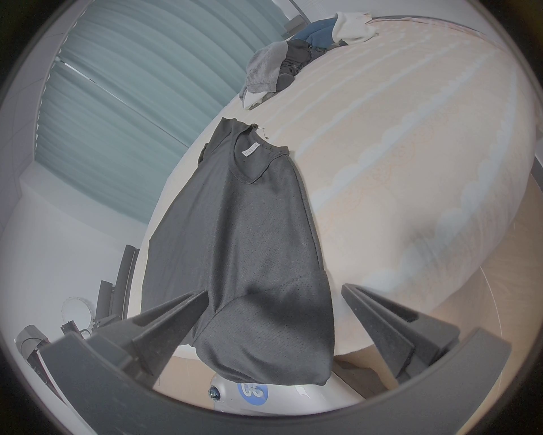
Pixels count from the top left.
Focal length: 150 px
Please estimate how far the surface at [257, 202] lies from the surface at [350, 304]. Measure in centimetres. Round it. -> 13 centimetres
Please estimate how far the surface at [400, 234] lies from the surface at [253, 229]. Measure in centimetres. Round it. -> 12 centimetres
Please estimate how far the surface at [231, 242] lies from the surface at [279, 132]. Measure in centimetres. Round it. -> 18 centimetres
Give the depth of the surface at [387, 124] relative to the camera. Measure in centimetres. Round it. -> 10 centimetres
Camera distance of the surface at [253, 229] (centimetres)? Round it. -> 15 centimetres
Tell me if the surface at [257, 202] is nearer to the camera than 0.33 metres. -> Yes
